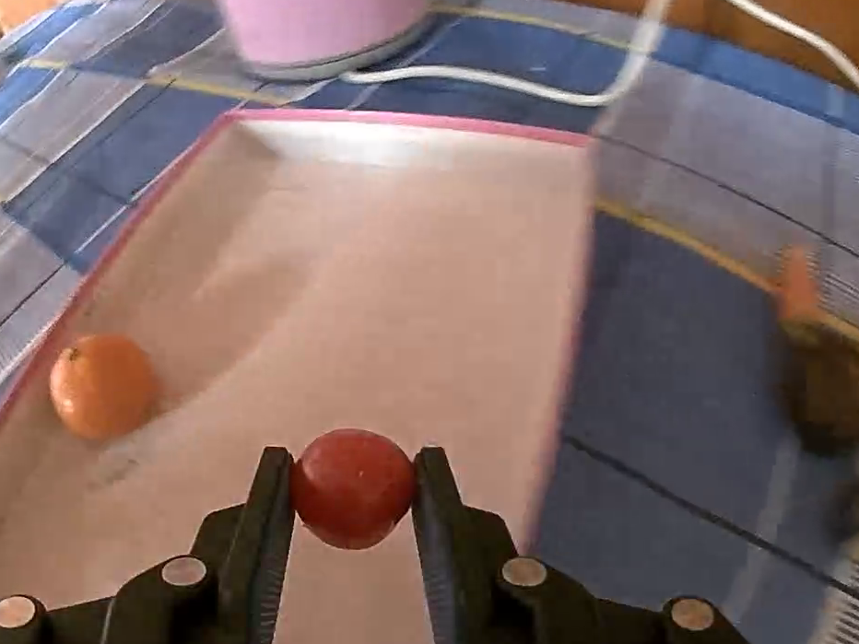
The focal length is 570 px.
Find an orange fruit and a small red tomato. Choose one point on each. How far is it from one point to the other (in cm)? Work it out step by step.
Orange fruit: pixel (105, 386), depth ≈ 18.0 cm
Small red tomato: pixel (351, 477), depth ≈ 10.4 cm
Offset across the image ≈ 8.4 cm
Depth offset = 18.0 - 10.4 = 7.6 cm
Straight-line distance = √(offset across the image² + depth offset²) = √(8.4² + 7.6²) = 11.3 cm
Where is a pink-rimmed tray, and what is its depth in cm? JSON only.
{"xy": [320, 270], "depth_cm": 22.7}
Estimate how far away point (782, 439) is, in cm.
15.0
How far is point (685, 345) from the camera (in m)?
0.180
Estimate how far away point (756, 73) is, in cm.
26.2
